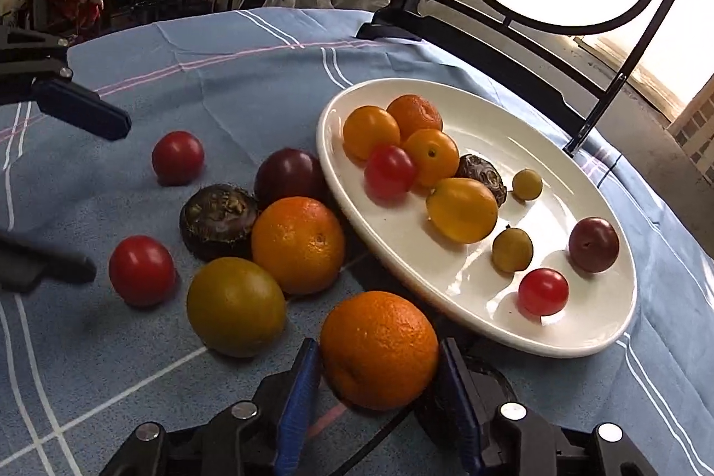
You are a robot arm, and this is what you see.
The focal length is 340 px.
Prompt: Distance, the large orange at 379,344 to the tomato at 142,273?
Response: Approximately 9.6 cm

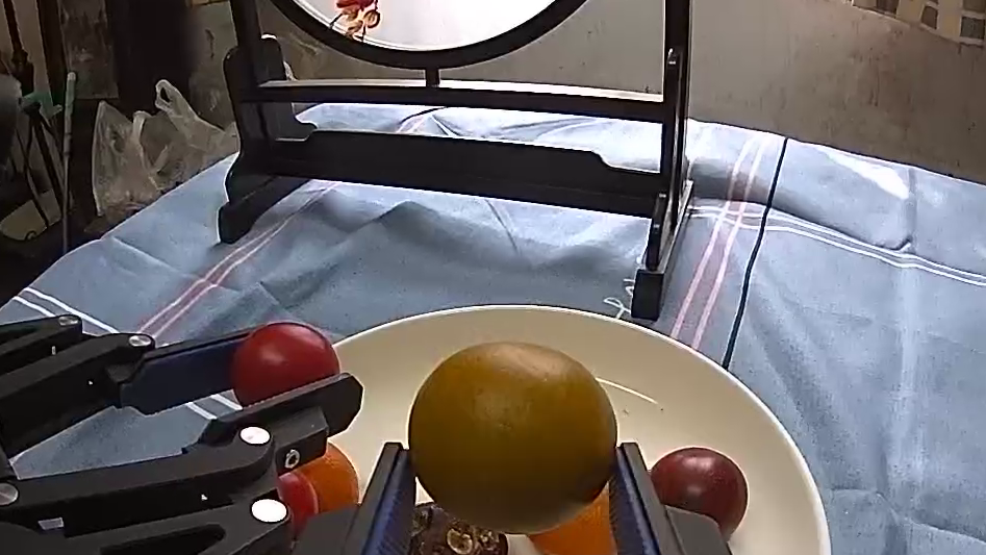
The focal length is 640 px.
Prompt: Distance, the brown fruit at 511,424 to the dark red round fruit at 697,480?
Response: Approximately 14.2 cm

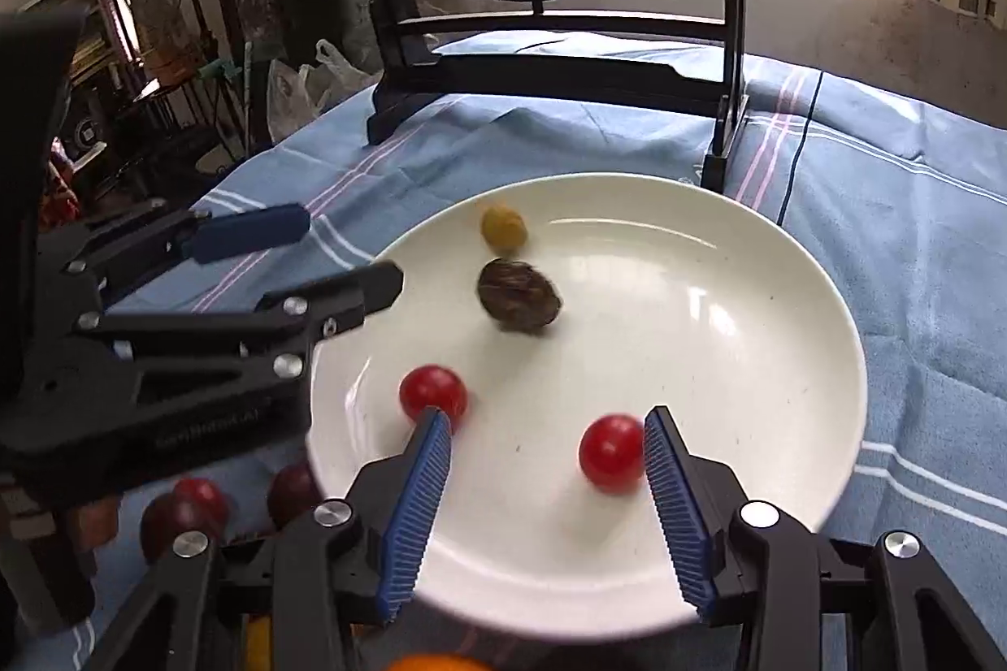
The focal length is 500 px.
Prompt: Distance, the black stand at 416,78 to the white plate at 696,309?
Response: Approximately 40.3 cm

